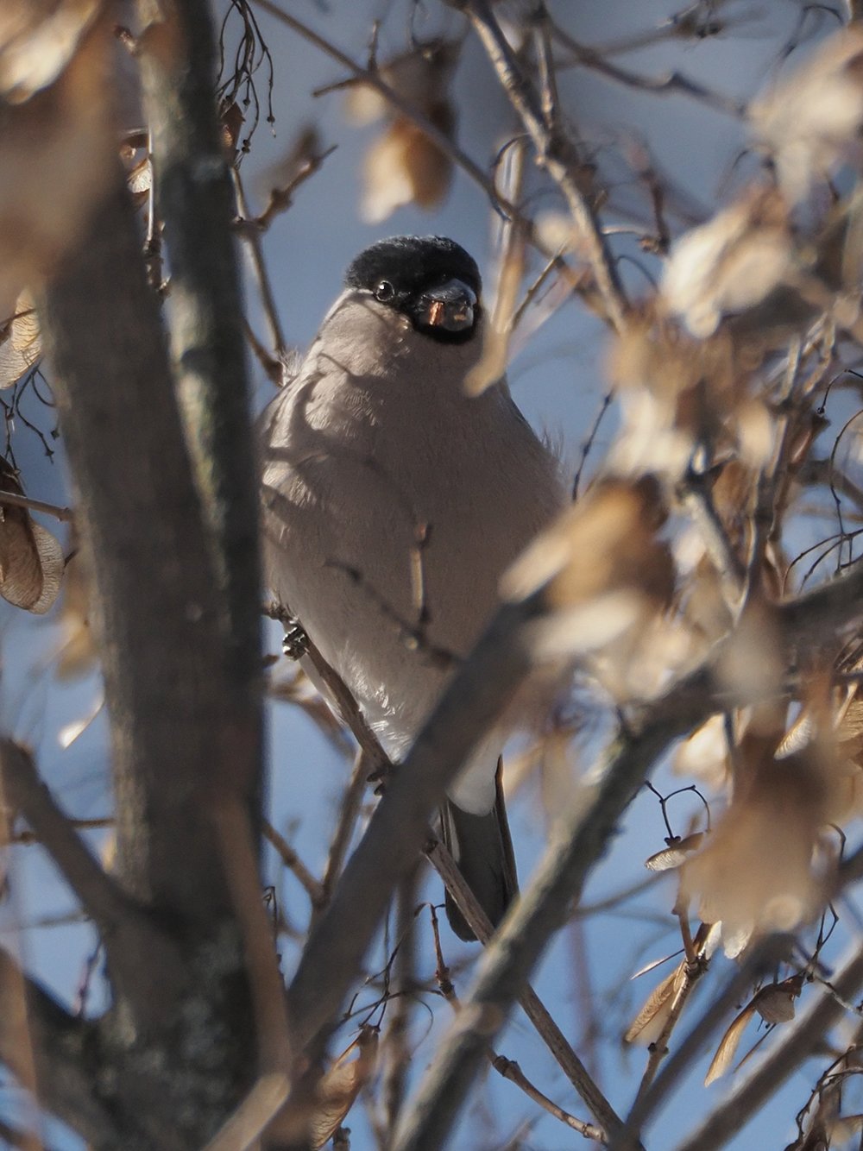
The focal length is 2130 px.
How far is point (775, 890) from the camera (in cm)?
32.5
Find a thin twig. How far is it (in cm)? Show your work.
Location: (464, 893)
Opposite edges: (309, 644), (613, 1124)
Span in the image = √((613 - 309)² + (1124 - 644)²) = 568 px
Actual span ≈ 12.0 cm
Depth = focal length · actual span / span in the image = 2130 · 12.0 / 568 = 45.0 cm
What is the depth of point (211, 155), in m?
0.347
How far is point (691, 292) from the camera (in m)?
0.314
